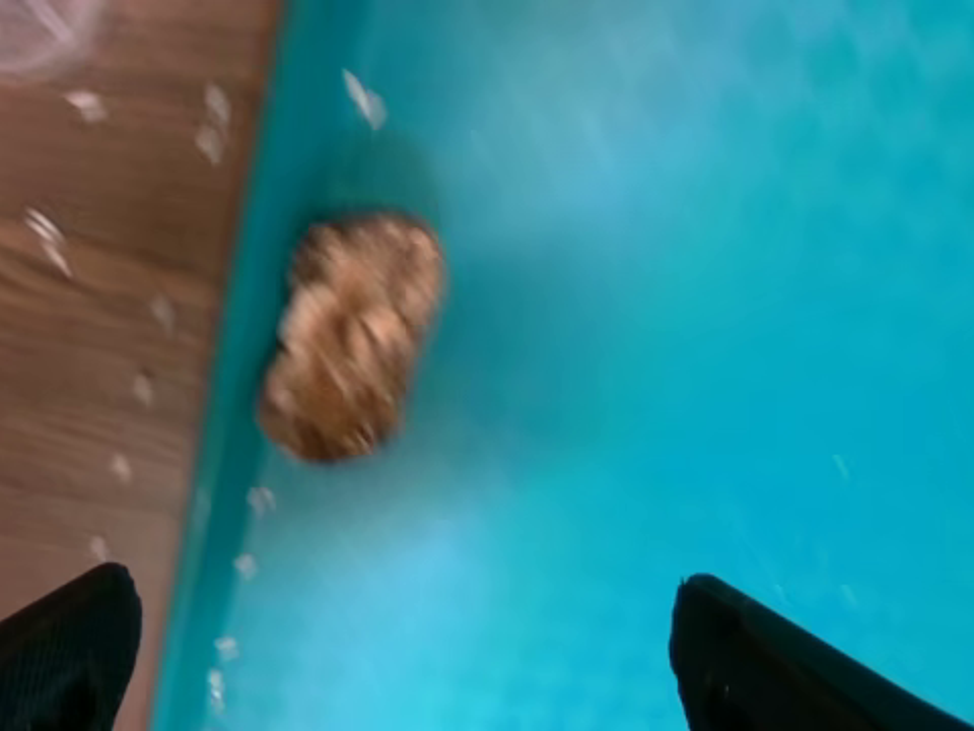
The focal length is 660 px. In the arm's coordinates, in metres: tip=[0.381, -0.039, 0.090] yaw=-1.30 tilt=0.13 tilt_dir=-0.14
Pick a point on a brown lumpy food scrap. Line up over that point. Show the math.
Brown lumpy food scrap: at (348, 334)
Going straight down, the gripper lands at: (389, 403)
Offset right in the image ≈ -0.010 m
Offset up in the image ≈ 0.018 m
Image right, in the arm's axes = (cos(yaw), sin(yaw)) = (cos(-1.30), sin(-1.30)) = (0.267, -0.964)
Image up, in the arm's axes = (-sin(yaw), cos(yaw)) = (0.964, 0.267)
Move = offset right × image right + offset up × image up = -0.010 × (0.267, -0.964) + 0.018 × (0.964, 0.267) = (0.015, 0.014) m
New position = tip + move = (0.381, -0.039) + (0.015, 0.014) = (0.396, -0.025) m
Length of the move = √(0.015² + 0.014²) = 0.021 m
Lined up before moving (within 0.02 m)? 0.021 ≥ 0.02, so no
